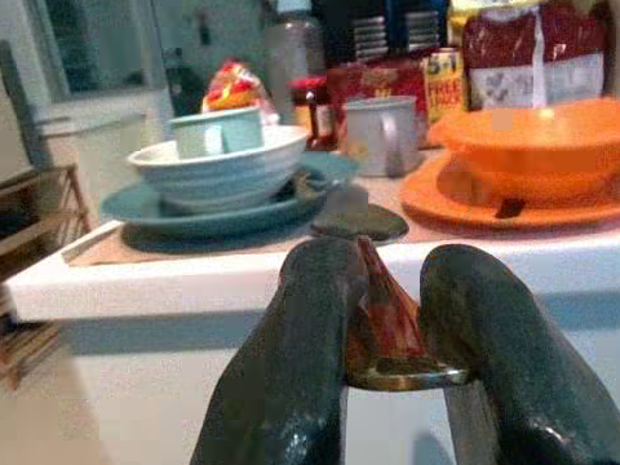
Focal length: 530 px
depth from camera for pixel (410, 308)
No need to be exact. Roughly 0.10 m.
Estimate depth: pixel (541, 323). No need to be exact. Roughly 0.07 m.
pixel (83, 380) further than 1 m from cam No.
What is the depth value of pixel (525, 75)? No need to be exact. Roughly 0.60 m.
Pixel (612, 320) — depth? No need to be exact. Roughly 0.34 m.
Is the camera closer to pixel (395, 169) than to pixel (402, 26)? Yes.
